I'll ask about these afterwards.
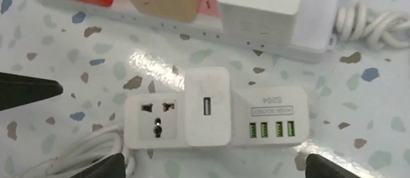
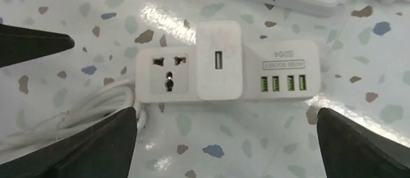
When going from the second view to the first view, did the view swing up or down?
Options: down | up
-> up
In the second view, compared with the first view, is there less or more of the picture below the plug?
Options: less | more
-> more
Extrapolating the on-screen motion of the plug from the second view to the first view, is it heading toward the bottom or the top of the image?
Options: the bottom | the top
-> the bottom
